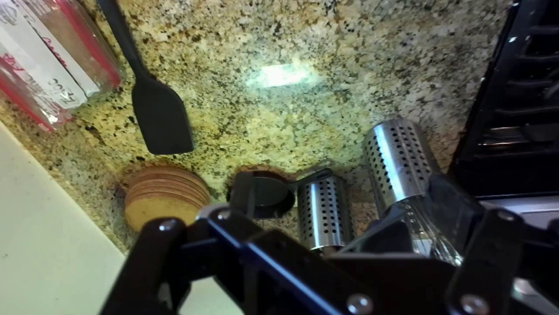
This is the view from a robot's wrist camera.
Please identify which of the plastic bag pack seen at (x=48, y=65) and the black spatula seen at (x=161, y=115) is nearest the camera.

the plastic bag pack

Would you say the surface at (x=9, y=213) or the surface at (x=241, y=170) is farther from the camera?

the surface at (x=241, y=170)

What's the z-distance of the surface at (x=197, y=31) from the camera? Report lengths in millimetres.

488 mm

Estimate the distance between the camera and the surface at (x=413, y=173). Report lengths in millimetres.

512 mm

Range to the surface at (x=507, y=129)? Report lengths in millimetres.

615 mm

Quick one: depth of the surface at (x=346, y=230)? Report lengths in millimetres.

628 mm

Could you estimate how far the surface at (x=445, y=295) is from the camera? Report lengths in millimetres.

74 mm

